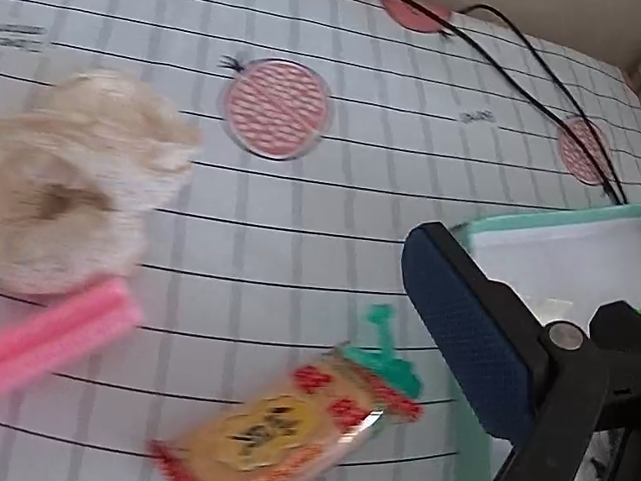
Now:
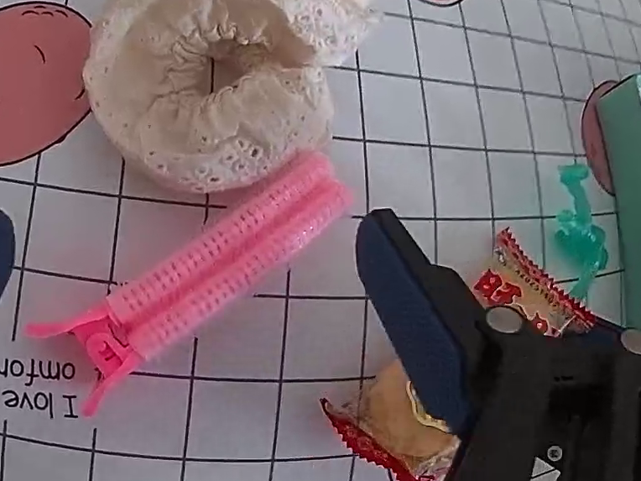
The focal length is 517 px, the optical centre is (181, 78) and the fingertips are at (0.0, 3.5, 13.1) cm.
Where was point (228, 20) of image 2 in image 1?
[58, 171]
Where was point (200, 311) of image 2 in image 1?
[14, 374]
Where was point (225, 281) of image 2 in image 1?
[35, 356]
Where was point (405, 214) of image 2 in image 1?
[207, 333]
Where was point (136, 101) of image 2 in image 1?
out of view
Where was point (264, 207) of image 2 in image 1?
[65, 309]
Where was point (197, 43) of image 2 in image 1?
[39, 184]
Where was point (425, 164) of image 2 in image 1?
[232, 294]
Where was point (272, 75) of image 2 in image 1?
[83, 214]
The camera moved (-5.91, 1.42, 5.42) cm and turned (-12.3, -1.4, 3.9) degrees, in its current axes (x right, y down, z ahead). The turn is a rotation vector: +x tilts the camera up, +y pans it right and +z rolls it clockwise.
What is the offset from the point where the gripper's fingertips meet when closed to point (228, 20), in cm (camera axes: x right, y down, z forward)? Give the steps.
In image 1: (58, 171)
Lens distortion: small
Without the rotation = (58, 171) rotated by (12.3, 1.4, -3.9) degrees = (76, 66)
Shift in x = 76 - 228 = -152 px
Pixels from centre = 76 - 181 = -105 px
Depth = (focal length * move right - pixels from centre * move ahead) / shift = (517 * (-5.91) - (-105) * 5.42) / (-152) = (-3055.47 - (-569.1)) / (-152) = -2486.37 / (-152) = 16.4 cm
Right of the camera = (x - centre x) * depth / focal length = (228 - 181) * 16.4 / 517 = 1.5 cm
Down from the camera = (y - centre y) * depth / focal length = (20 - 78) * 16.4 / 517 = -1.8 cm
From the fingertips = (right, down, depth) - fingertips = (1.5, -1.8, 16.4) - (0.0, 3.5, 13.1) = (1.5, -5.3, 3.3) cm
Between the fingers? no
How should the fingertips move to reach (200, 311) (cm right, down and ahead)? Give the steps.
In image 1: (14, 374)
Lens distortion: too large to triangulate
Estimated depth: about 13.1 cm
Right of the camera: about 0.5 cm
Down from the camera: about 6.4 cm
From the fingertips = (right, down, depth) - fingertips = (0.5, 6.4, 13.1) - (0.0, 3.5, 13.1) = (0.5, 2.9, 0.0) cm
Between the fingers? no
